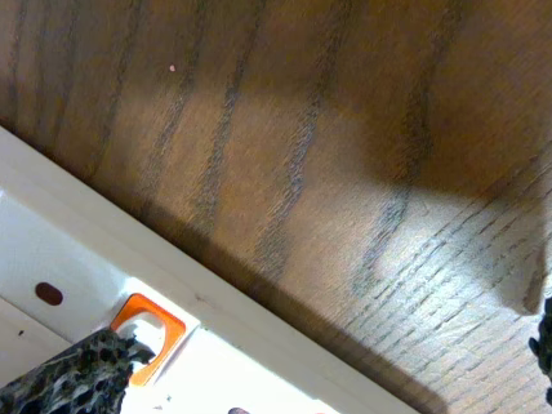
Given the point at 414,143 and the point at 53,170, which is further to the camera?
the point at 53,170

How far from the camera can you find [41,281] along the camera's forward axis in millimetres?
103

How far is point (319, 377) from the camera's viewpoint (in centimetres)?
10.9

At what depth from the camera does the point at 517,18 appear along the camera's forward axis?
72 millimetres

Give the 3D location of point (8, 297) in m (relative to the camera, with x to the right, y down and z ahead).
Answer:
(-0.063, 0.021, 0.105)

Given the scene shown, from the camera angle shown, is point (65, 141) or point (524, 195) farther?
point (65, 141)

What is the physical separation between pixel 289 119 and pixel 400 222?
35mm

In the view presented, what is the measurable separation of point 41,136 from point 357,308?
3.72 inches

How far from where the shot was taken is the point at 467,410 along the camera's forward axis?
11.7 cm

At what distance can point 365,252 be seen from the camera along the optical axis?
0.337 ft

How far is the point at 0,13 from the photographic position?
0.102 metres

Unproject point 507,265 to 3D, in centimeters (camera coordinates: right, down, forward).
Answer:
(5.5, 1.4, 9.4)

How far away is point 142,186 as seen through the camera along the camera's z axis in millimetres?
112

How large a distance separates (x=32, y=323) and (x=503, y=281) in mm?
109

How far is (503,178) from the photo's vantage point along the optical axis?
85 millimetres

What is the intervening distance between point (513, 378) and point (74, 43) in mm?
139

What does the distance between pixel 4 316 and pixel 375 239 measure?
0.273ft

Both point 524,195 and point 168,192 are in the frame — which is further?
point 168,192

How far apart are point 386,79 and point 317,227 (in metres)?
0.039

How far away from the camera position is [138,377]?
0.352ft

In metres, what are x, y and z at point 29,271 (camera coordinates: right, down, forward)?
(-0.057, 0.015, 0.103)
